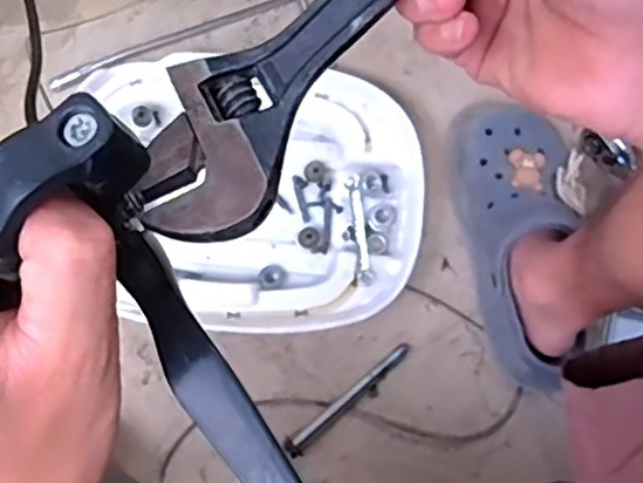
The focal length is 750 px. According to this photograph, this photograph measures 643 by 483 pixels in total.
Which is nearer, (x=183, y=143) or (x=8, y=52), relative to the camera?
(x=183, y=143)

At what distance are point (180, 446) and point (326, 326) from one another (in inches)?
7.15

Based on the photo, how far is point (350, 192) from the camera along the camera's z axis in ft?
2.452

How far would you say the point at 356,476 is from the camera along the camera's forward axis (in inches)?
28.46

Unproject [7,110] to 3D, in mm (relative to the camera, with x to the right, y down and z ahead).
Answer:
(-328, -136, 750)

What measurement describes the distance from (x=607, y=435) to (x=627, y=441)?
1.4 cm

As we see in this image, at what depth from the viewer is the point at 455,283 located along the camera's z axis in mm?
754

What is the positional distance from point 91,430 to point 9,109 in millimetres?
642

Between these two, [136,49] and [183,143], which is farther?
[136,49]

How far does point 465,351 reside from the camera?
74.1 centimetres

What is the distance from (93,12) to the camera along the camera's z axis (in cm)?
77.7

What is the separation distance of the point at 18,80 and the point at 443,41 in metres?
0.637

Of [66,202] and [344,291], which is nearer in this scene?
[66,202]

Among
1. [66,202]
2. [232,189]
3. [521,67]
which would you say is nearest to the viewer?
[66,202]

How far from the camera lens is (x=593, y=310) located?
2.030ft

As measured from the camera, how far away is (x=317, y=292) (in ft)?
2.340

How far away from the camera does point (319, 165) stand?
0.751 metres

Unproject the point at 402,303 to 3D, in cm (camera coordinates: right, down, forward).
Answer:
(7.7, 5.9, 74.5)

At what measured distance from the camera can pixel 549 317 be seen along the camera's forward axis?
2.203ft

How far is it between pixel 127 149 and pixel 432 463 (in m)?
0.603

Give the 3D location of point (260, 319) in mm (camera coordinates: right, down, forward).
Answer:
(-59, 73, 708)

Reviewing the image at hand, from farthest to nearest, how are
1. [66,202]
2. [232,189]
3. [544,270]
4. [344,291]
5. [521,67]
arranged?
[344,291], [544,270], [521,67], [232,189], [66,202]

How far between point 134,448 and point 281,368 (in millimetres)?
158
